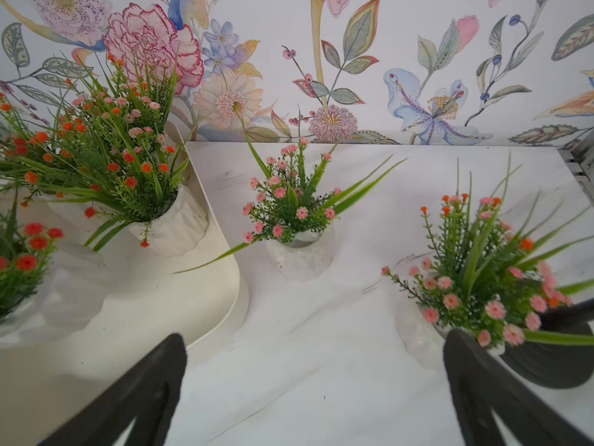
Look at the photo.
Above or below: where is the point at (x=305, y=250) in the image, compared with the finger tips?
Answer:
In the image, the point at (x=305, y=250) is above the finger tips.
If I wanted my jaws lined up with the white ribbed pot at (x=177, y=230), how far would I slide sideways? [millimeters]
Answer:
179 millimetres to the left, roughly.
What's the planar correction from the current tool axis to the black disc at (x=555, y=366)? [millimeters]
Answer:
Needs 263 millimetres to the right and 180 millimetres down to point at the black disc at (x=555, y=366).
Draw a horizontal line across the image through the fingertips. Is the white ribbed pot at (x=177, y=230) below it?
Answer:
No.
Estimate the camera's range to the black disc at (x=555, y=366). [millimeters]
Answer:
277 millimetres, roughly.
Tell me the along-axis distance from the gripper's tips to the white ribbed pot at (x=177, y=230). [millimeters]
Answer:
Around 228 millimetres forward.
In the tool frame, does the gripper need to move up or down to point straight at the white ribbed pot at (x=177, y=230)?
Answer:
In the gripper frame, pointing straight at the white ribbed pot at (x=177, y=230) requires the gripper to move down.
